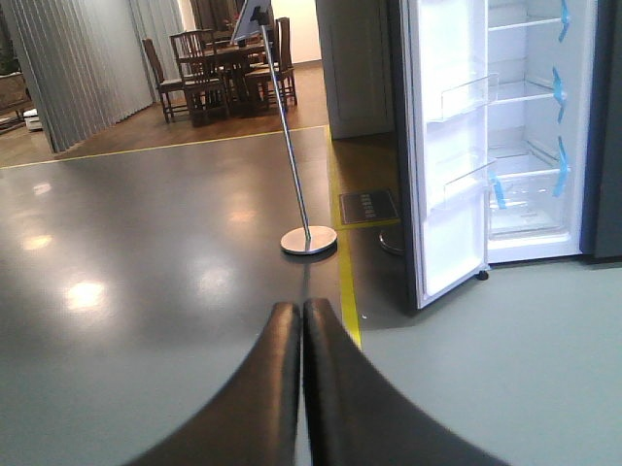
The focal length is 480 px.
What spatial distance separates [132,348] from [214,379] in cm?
39.7

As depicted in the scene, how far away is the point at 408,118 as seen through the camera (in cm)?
133.7

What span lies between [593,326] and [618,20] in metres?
0.911

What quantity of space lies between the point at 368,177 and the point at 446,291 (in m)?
1.519

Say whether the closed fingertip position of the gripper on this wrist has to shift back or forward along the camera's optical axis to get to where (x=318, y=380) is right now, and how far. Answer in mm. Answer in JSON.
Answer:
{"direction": "back", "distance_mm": 36}

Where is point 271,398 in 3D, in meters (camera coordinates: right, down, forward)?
(-0.004, 0.029, 0.074)

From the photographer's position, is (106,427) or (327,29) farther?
(327,29)

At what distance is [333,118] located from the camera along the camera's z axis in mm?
4113

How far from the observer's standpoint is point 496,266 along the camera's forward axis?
1.827 meters

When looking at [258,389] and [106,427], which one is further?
[106,427]

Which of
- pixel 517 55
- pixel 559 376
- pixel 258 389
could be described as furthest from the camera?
pixel 517 55

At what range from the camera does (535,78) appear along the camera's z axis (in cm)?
189.7

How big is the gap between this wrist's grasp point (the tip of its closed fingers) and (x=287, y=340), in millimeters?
27

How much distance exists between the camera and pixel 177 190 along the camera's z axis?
336.0cm

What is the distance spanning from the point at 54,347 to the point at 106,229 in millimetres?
1157

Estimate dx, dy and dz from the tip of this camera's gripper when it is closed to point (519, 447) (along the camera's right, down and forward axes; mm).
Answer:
(502, 510, 991)

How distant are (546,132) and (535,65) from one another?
267mm

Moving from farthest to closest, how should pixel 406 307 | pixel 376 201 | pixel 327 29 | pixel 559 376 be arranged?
pixel 327 29 → pixel 376 201 → pixel 406 307 → pixel 559 376

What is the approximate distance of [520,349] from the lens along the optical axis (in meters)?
1.402

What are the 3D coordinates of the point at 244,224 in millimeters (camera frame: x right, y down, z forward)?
(-305, 69, 2611)

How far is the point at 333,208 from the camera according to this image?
2653 millimetres

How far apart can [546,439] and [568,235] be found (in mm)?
896

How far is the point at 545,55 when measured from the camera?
70.43 inches

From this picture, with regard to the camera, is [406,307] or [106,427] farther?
[406,307]

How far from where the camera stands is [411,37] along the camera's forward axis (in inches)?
49.40

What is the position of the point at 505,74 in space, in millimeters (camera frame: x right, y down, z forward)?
(839, -565, 1977)

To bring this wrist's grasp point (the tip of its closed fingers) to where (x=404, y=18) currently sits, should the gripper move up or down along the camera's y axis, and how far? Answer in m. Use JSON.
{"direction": "up", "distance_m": 0.527}
